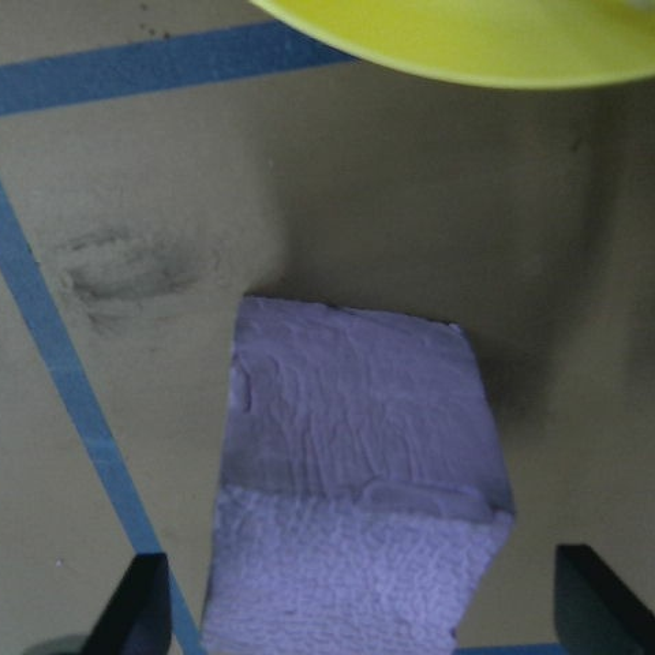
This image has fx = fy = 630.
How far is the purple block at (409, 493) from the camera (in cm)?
11.5
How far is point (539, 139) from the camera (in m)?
0.137
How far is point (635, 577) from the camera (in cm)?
22.5
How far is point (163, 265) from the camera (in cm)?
15.7
